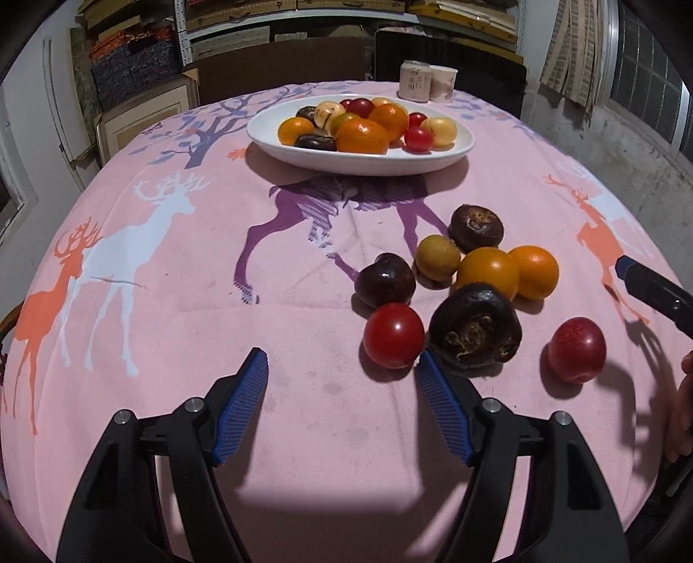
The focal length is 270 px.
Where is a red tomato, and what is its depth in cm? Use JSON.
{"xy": [393, 335], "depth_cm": 11.1}
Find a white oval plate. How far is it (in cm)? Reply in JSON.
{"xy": [398, 163], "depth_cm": 18.3}
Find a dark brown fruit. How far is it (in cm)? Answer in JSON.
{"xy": [475, 329], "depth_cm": 10.5}
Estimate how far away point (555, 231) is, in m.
0.19
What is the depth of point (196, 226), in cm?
18.8
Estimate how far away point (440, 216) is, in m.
0.20
